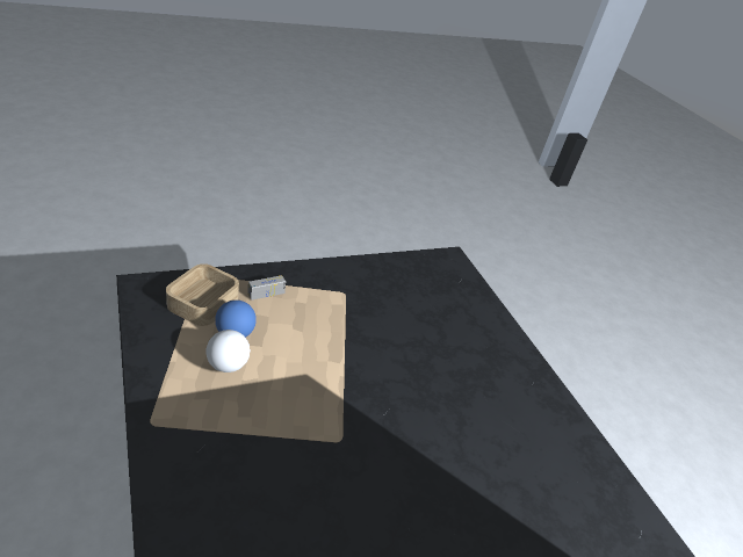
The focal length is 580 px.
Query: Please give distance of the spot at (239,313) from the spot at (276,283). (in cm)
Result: 12 centimetres.
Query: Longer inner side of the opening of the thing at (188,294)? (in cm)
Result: 8 centimetres.
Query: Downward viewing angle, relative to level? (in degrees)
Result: 38°.
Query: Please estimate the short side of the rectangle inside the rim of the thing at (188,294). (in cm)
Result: 7 centimetres.
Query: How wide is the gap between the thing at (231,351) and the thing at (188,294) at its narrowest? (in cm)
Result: 6 centimetres.
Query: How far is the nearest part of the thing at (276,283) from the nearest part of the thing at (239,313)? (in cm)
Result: 5 centimetres.
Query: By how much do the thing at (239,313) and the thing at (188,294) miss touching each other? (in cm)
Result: 1 centimetre.
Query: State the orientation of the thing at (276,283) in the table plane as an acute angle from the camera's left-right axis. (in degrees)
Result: 29°.
